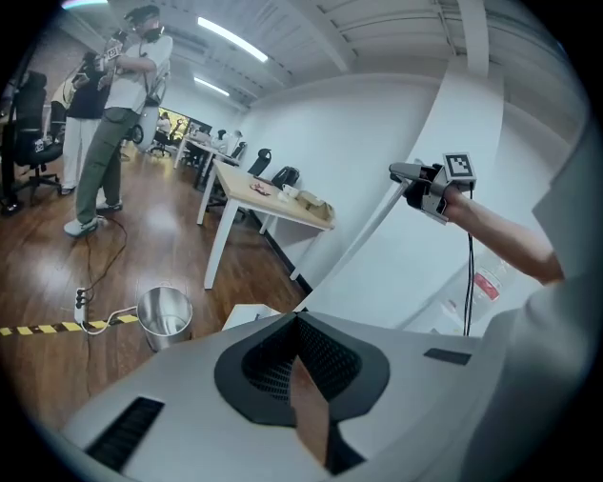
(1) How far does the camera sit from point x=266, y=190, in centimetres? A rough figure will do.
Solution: 100
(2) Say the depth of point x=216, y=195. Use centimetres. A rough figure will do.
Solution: 223
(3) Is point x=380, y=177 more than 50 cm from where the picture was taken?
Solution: Yes.
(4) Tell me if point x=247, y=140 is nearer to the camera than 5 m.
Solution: Yes.
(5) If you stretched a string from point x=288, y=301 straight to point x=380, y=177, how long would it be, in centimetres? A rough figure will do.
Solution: 138
